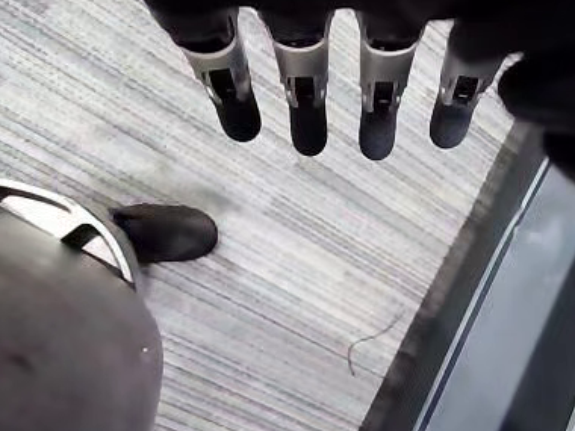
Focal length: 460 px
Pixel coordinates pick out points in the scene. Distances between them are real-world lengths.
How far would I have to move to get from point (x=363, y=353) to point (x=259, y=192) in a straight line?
approx. 0.263 metres
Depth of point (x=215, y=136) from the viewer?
approx. 0.607 metres
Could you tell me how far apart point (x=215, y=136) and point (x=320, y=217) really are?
approx. 0.165 metres
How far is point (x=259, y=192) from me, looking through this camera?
approx. 0.614 metres
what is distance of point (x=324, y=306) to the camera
approx. 0.620 metres
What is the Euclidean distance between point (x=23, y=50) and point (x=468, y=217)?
approx. 0.593 metres
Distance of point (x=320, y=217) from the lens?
approx. 0.626 metres
